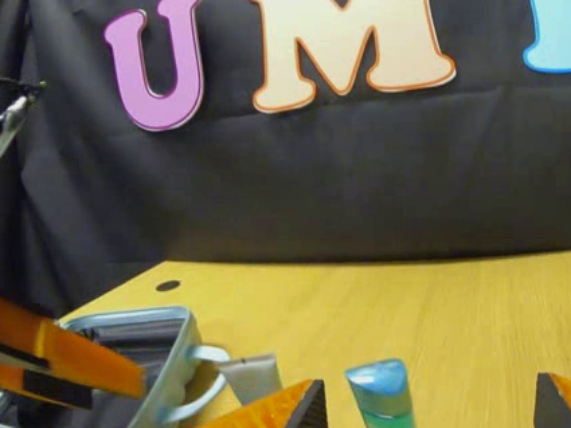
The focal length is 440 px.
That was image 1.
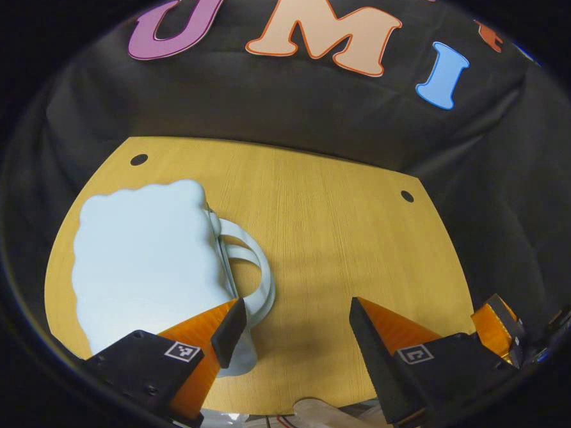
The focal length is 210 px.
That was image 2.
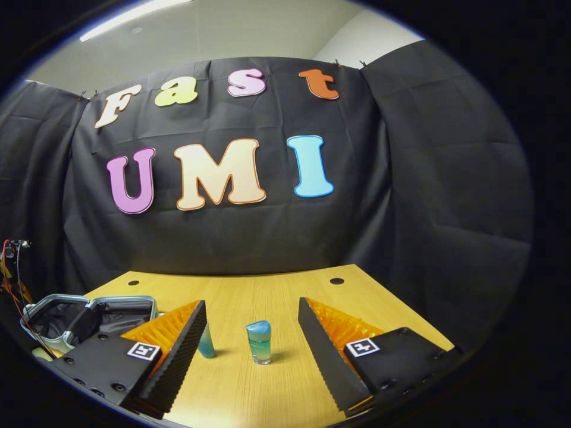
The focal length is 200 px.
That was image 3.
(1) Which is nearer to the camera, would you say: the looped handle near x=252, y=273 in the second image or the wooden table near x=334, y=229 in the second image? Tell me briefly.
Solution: Should be the looped handle.
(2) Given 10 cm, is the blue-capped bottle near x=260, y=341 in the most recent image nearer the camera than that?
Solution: no
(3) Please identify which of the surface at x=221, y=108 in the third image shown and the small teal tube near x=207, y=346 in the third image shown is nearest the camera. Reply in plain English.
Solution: Going with the small teal tube near x=207, y=346 in the third image shown.
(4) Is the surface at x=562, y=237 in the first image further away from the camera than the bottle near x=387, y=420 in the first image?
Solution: yes
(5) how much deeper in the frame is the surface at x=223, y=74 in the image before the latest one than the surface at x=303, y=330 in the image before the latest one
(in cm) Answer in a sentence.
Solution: It's 9.4 cm farther away.
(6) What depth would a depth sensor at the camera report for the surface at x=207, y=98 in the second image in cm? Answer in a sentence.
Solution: It's roughly 42.7 cm from the lens.
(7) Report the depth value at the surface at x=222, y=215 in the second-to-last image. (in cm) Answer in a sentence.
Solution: Its depth is about 39.7 cm.
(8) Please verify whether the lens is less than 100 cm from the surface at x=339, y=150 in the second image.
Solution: yes
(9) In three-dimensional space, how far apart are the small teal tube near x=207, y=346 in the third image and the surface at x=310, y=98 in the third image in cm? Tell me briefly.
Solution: Looks like 114.8 cm.
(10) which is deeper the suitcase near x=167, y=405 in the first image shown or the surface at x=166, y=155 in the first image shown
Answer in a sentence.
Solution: The surface at x=166, y=155 in the first image shown is farther.
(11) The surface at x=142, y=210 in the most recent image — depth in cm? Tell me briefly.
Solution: Looks like 65.4 cm.
